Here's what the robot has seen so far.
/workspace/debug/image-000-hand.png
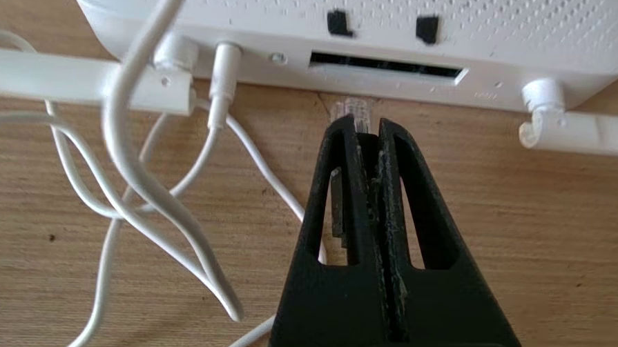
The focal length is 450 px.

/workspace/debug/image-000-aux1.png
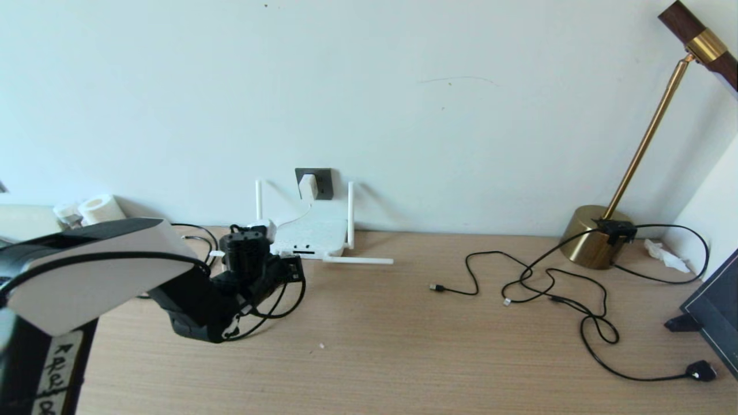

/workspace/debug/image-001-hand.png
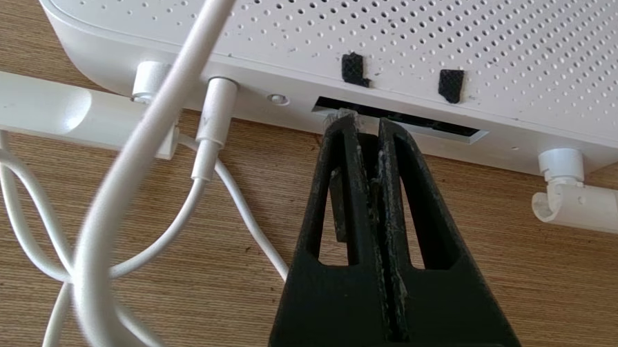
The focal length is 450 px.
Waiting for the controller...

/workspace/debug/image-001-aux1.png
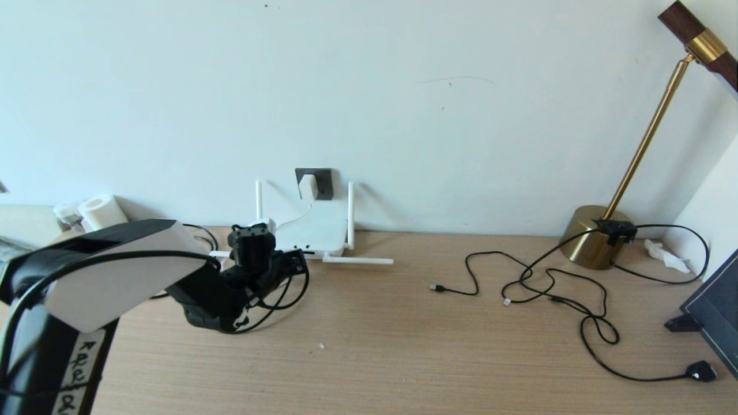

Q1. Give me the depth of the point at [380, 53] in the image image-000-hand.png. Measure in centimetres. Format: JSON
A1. {"answer_cm": 14.7}

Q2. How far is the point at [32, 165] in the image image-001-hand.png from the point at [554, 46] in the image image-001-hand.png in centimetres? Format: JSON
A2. {"answer_cm": 17.0}

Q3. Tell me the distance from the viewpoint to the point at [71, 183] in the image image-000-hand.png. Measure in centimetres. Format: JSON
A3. {"answer_cm": 15.5}

